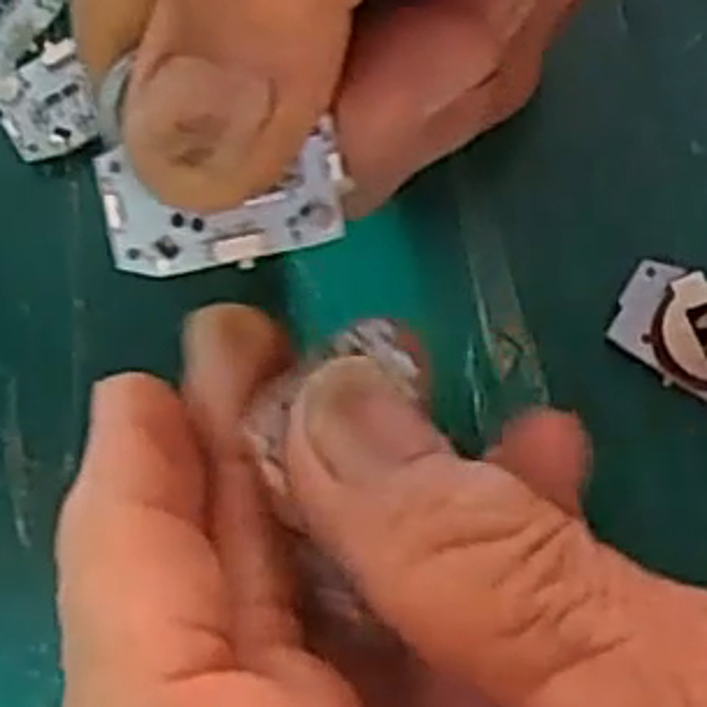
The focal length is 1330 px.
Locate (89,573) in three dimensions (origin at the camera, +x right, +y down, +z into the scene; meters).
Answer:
(-0.030, 0.025, 0.150)

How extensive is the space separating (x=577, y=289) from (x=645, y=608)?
0.319 ft

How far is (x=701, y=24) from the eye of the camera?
244 millimetres

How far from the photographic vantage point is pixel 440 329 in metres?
0.236

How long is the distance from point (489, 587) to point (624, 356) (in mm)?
92

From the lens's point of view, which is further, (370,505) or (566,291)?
(566,291)

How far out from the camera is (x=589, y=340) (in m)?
0.230

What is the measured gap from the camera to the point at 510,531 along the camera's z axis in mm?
149

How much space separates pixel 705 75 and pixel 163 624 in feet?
0.500

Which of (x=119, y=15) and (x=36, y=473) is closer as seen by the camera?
(x=119, y=15)

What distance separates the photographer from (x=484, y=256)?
0.765ft

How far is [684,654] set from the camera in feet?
0.455

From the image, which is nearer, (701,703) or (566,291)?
(701,703)

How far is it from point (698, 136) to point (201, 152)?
11.5 cm

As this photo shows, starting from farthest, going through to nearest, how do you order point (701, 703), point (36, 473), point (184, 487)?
point (36, 473) > point (184, 487) > point (701, 703)

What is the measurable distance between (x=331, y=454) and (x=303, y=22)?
5.0cm

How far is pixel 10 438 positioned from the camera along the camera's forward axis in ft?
0.748

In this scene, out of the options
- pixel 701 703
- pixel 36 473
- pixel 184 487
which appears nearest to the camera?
pixel 701 703

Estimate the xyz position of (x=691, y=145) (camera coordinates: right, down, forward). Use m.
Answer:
(0.060, -0.037, 0.238)

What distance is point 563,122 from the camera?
237mm

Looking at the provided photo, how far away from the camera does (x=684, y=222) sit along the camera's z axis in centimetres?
23.4

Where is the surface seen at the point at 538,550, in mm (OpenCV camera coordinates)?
(20, 21, 147)

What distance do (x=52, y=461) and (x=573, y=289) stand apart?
95mm
